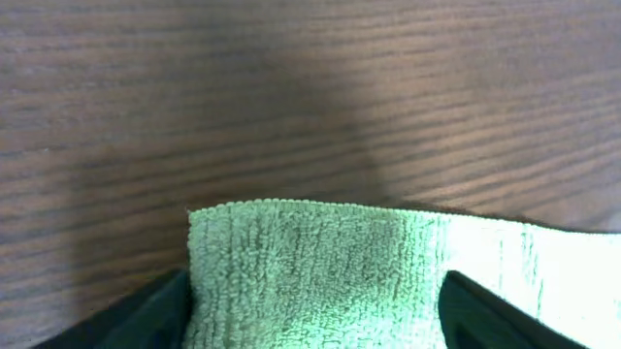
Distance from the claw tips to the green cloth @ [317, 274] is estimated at 0.6 in.
